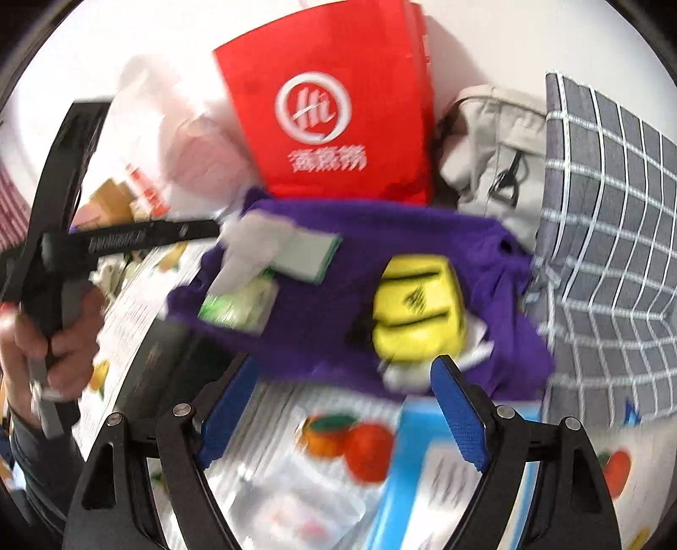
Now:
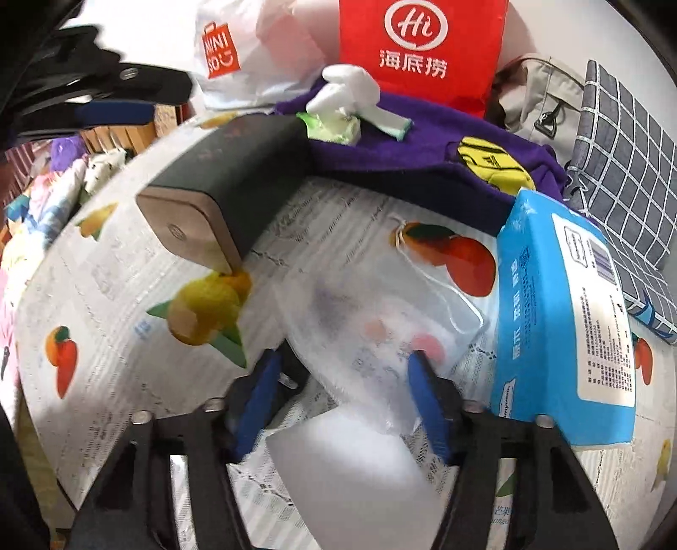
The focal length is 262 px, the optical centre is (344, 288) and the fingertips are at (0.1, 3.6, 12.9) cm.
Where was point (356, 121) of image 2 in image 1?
[265, 283]
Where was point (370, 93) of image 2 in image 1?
[275, 238]
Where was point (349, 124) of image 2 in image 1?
[256, 293]
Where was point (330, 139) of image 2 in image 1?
[237, 325]
